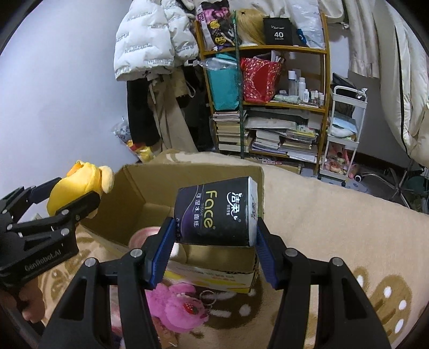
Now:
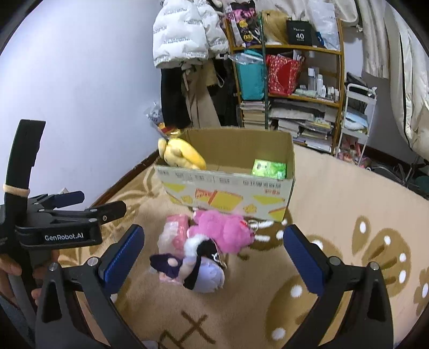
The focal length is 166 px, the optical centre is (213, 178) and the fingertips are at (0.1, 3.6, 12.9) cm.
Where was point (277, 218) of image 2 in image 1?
[241, 291]
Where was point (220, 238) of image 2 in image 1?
[163, 317]
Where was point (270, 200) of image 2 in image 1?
[224, 282]
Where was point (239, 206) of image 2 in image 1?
[185, 280]
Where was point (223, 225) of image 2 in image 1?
[164, 306]
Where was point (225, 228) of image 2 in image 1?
[166, 310]
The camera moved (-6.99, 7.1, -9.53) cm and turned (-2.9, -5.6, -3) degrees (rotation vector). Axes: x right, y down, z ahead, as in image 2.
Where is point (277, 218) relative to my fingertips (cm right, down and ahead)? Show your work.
Match in image 1: (241, 291)
Lens distortion: too large to triangulate
Depth ~ 28.1 cm
Right of the camera ~ 11.7 cm
Down from the camera ~ 7.3 cm
From the fingertips = (right, down, depth) - fingertips = (11.7, 7.3, 28.1) - (0.1, 3.6, 12.9) = (11.6, 3.7, 15.2) cm
Is that point where the fingertips would close? no
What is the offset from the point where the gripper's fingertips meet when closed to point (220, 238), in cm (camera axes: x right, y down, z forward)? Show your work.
Match in image 1: (163, 317)
Lens distortion: too large to triangulate
Depth ~ 26.2 cm
Right of the camera ~ 1.1 cm
Down from the camera ~ 9.9 cm
From the fingertips = (right, down, depth) - fingertips = (1.1, 9.9, 26.2) - (0.1, 3.6, 12.9) = (1.0, 6.3, 13.3) cm
Is that point where the fingertips would close? no
